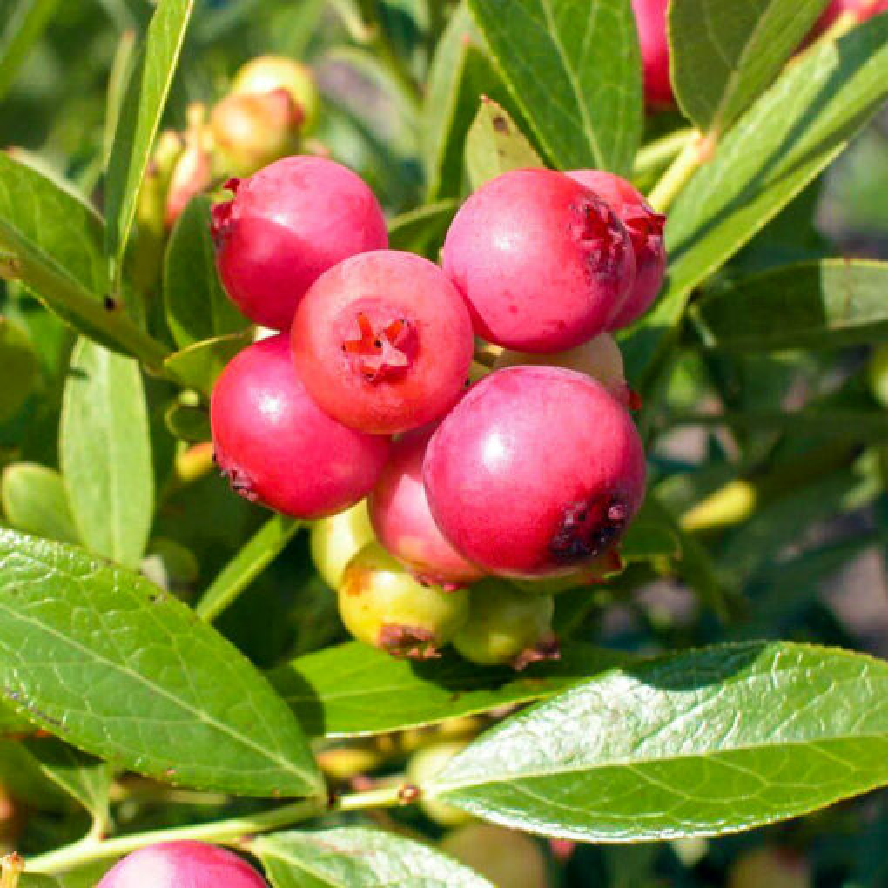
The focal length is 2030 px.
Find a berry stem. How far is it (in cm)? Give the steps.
Position in the image: (209, 829)
Edge pixels: (28, 864), (404, 794)
Span in pixels = sqrt((404 - 28)^2 + (864 - 794)^2) = 382 px
True span ≈ 2.6 cm
Distance from the camera = focal length * true span / span in pixels = 2030 * 2.6 / 382 = 13.8 cm
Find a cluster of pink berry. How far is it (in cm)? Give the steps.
Position in the image: (420, 401)
Edge pixels: (343, 168), (524, 662)
Span in pixels = sqrt((524 - 343)^2 + (662 - 168)^2) = 526 px
True span ≈ 3.2 cm
Distance from the camera = focal length * true span / span in pixels = 2030 * 3.2 / 526 = 12.3 cm
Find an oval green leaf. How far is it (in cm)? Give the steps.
Position in the image: (415, 688)
Edge pixels: (282, 695), (627, 657)
Span in pixels = sqrt((627 - 282)^2 + (695 - 657)^2) = 347 px
True span ≈ 2.5 cm
Distance from the camera = focal length * true span / span in pixels = 2030 * 2.5 / 347 = 14.6 cm
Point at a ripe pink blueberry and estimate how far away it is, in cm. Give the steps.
Position in the image: (535, 472)
Edge pixels: (432, 514), (636, 432)
Span in pixels = sqrt((636 - 432)^2 + (514 - 432)^2) = 220 px
True span ≈ 1.3 cm
Distance from the camera = focal length * true span / span in pixels = 2030 * 1.3 / 220 = 12.0 cm
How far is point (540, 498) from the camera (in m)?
0.12
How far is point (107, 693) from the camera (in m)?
0.13
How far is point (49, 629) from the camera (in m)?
0.13
